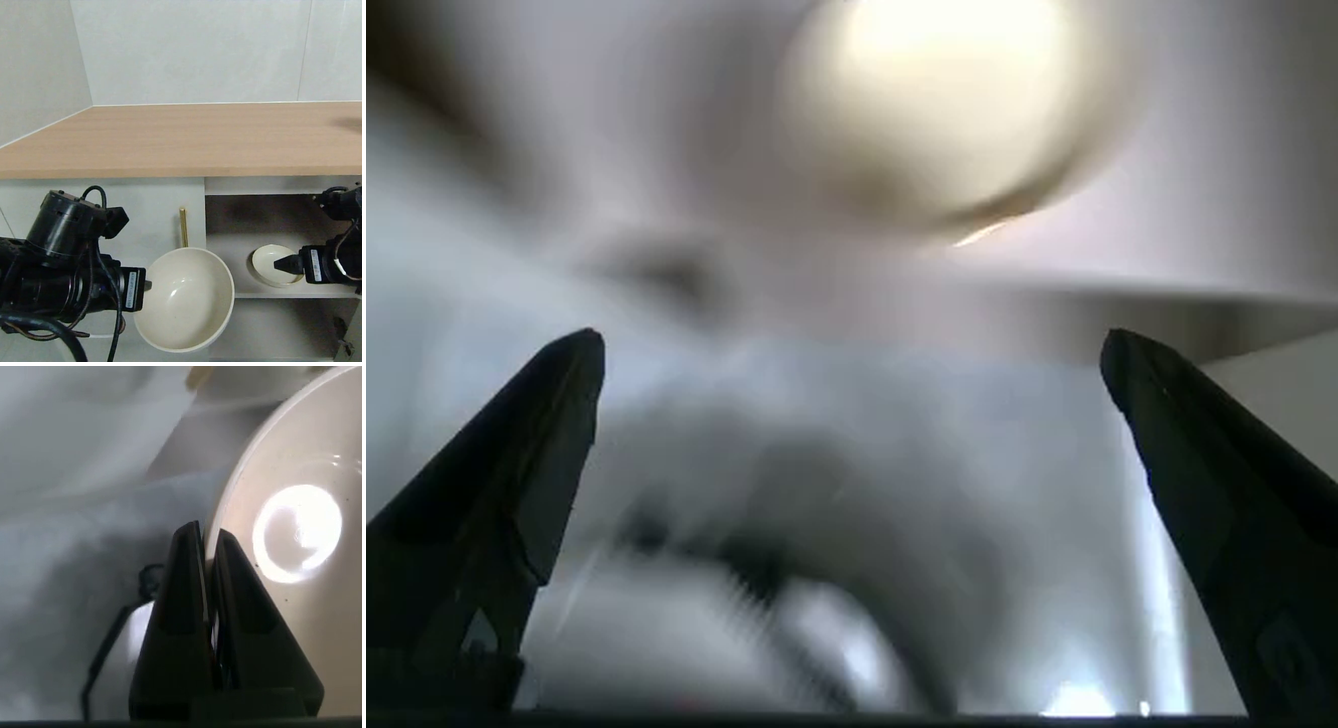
- the spot at pixel (1051, 609) compared to the dish at (944, 102), nearer: dish at (944, 102)
- estimated 3D distance, the spot at pixel (1251, 264) to the dish at (944, 102) (cm): 16
- camera depth of the spot at pixel (930, 79) (cm): 31
